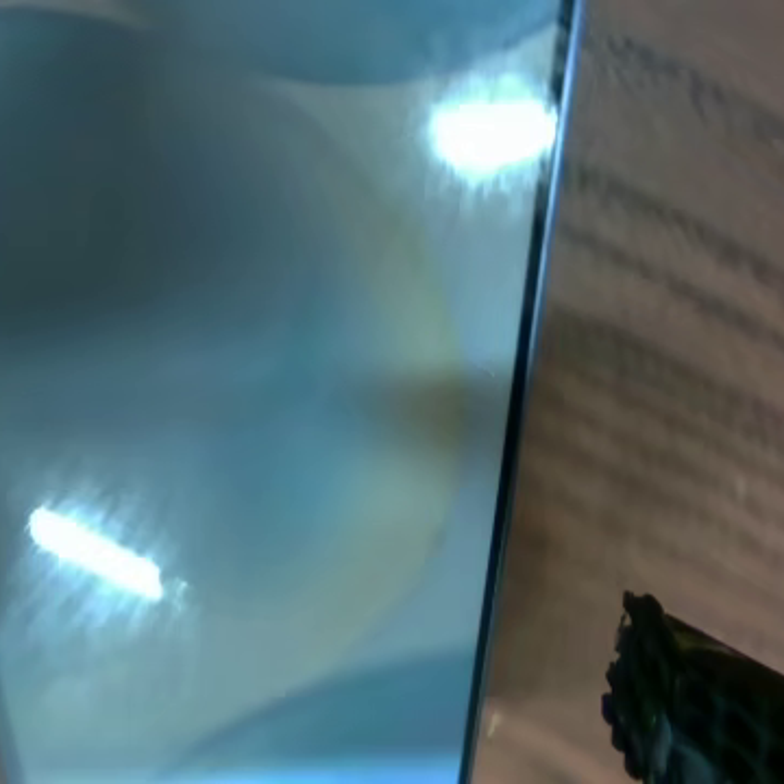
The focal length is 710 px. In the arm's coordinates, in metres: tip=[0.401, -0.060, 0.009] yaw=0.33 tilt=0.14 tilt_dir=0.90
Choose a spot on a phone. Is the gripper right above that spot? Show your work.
Phone: pixel (210, 194)
Where the gripper would land: (269, 577)
Offset right in the picture ≈ -0.007 m
Offset up in the picture ≈ 0.057 m
Picture right, in the arm's axes = (cos(yaw), sin(yaw)) = (cos(0.33), sin(0.33)) = (0.946, 0.324)
Picture up, in the arm's axes = (-sin(yaw), cos(yaw)) = (-0.324, 0.946)
Move = offset right × picture right + offset up × picture up = -0.007 × (0.946, 0.324) + 0.057 × (-0.324, 0.946) = (-0.025, 0.052) m
Target = tip + move = (0.401, -0.060) + (-0.025, 0.052) = (0.376, -0.008) m
Distance to move = √((-0.025)² + 0.052²) = 0.058 m
Lined up (within 0.02 m)? 0.058 ≥ 0.02, so no
